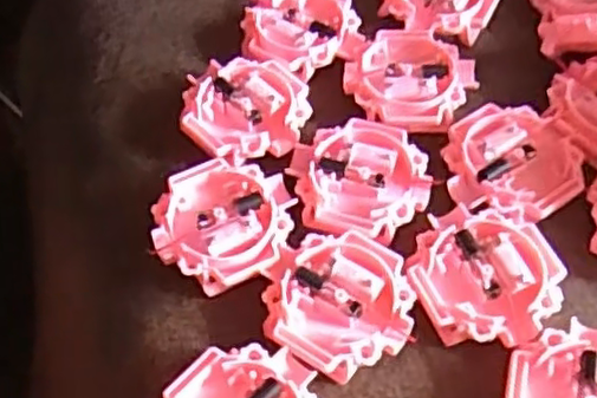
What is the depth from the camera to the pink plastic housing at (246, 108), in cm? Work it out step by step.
Opposite edges: (181, 110), (312, 110)
Real size parallel to the image plane ~ 5.7 cm
Size in pixels = 312 - 181 = 131 px
Focal length ~ 780 px
Distance = focal length * real size / size in pixels = 780 * 5.7 / 131 = 33.9 cm
